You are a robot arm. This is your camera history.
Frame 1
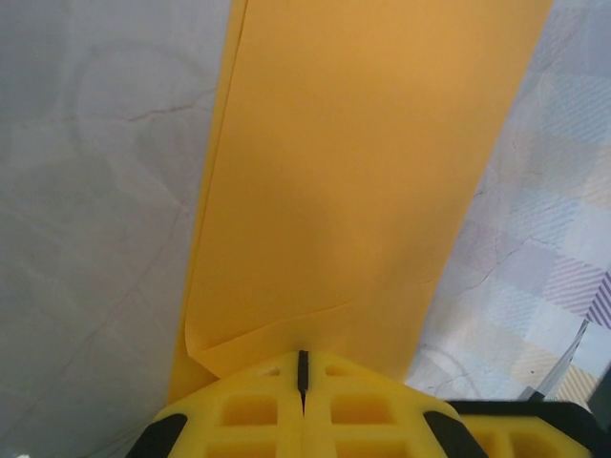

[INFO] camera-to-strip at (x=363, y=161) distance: 8.3 cm.
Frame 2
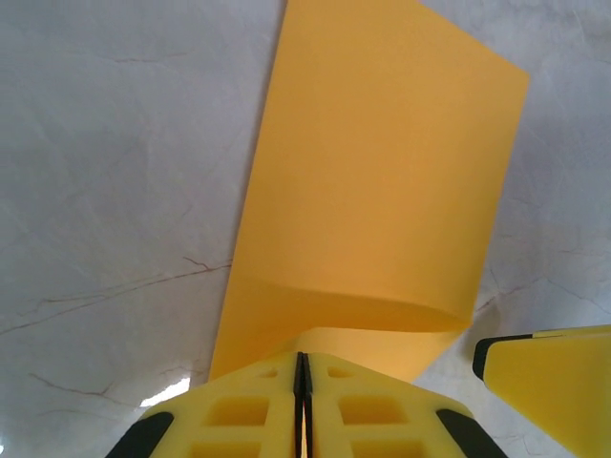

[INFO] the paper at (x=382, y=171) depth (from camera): 12.3 cm.
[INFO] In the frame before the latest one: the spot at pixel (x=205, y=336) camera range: 7.1 cm.
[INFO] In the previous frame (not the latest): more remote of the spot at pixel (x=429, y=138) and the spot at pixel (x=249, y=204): The spot at pixel (x=429, y=138).
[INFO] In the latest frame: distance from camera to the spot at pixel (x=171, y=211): 9.4 cm.
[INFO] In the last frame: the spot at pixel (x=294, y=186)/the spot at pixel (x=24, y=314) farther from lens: The spot at pixel (x=294, y=186).
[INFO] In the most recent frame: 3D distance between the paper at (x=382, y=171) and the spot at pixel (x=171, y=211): 6.8 cm.
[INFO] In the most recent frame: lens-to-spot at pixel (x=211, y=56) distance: 9.4 cm.
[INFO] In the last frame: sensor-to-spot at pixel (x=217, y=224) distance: 10.1 cm.
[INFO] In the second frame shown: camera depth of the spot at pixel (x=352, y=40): 11.2 cm.
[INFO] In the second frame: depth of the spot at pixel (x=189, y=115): 9.4 cm.
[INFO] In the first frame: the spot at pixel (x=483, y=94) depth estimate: 10.8 cm.
